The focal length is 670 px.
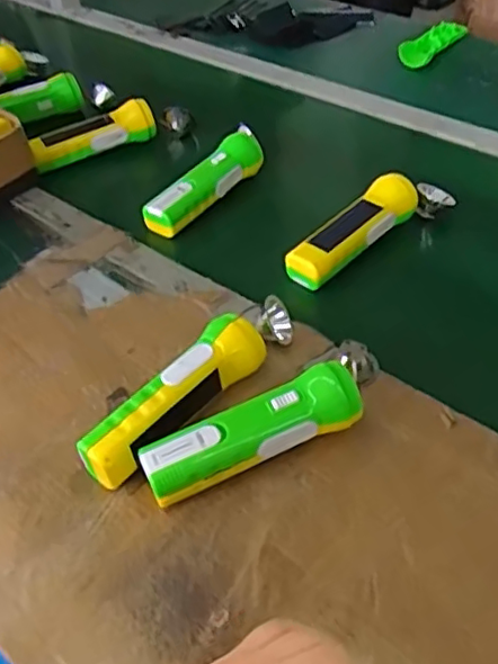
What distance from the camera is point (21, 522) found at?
1.567ft

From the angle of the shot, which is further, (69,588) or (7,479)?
(7,479)

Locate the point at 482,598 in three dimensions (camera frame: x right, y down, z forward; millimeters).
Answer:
(148, 169, 421)

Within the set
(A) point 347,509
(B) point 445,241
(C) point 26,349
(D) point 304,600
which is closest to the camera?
(D) point 304,600

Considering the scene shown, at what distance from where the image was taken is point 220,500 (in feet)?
1.58

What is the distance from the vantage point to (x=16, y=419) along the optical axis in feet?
1.79

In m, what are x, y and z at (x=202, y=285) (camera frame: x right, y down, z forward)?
(-0.045, -0.045, 0.651)

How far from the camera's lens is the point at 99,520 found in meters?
0.47

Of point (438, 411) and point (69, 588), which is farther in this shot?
point (438, 411)

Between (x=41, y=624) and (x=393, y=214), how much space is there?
488 millimetres

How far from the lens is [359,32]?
1156 mm

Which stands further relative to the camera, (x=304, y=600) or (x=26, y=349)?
(x=26, y=349)

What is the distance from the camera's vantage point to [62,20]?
129.1 centimetres

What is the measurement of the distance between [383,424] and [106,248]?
0.35 metres

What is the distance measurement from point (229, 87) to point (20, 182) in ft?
1.82

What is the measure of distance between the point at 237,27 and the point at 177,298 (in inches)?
29.34

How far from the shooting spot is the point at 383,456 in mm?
493

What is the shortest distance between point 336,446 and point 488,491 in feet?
0.37

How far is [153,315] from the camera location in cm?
62.8

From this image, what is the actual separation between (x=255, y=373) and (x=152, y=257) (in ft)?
0.65

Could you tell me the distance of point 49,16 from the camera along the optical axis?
4.381 ft

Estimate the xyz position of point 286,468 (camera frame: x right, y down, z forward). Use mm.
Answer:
(28, 101, 494)

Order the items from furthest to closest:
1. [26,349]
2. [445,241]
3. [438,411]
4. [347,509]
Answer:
[445,241] > [26,349] > [438,411] > [347,509]
